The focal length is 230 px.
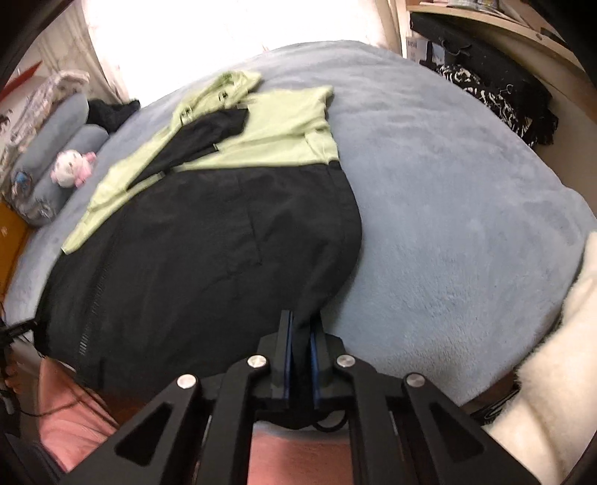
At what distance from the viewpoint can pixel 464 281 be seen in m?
0.126

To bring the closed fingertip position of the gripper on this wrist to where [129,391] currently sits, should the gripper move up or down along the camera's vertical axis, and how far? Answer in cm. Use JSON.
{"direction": "down", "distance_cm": 7.0}

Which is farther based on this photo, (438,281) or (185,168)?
(185,168)

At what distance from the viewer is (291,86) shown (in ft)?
1.412

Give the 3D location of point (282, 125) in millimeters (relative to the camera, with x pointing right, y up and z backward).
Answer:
(-24, 185, -285)

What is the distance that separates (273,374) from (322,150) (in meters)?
0.227

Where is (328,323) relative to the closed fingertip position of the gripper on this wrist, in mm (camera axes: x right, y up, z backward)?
(17, -6, -10)

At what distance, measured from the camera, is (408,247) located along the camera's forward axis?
152 millimetres

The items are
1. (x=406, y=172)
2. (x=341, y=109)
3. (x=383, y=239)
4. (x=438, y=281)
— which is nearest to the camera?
(x=438, y=281)

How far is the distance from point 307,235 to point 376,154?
142 mm

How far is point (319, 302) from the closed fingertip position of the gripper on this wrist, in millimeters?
15

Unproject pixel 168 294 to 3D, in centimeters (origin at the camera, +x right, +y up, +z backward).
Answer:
(-10.0, -2.9, -15.2)

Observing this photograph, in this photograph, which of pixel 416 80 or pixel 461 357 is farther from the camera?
pixel 416 80

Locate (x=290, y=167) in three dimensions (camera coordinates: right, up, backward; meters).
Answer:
(-0.009, 0.092, -0.224)

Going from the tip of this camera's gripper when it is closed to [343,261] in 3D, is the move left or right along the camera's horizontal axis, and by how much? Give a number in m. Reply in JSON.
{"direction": "right", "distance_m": 0.027}

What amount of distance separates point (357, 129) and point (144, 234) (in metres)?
0.296

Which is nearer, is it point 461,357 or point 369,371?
point 369,371

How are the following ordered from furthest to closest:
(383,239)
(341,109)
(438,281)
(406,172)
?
(341,109) > (406,172) > (383,239) > (438,281)

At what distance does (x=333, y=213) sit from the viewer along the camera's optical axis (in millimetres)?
167

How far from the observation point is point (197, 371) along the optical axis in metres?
0.121

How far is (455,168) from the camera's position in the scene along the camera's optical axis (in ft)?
0.611

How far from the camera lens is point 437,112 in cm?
26.5

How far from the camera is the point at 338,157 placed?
8.97 inches

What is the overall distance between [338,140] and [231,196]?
0.150 metres

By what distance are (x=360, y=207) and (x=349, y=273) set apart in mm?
68

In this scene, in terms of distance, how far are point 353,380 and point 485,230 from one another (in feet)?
0.541

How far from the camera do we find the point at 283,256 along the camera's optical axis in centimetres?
15.1
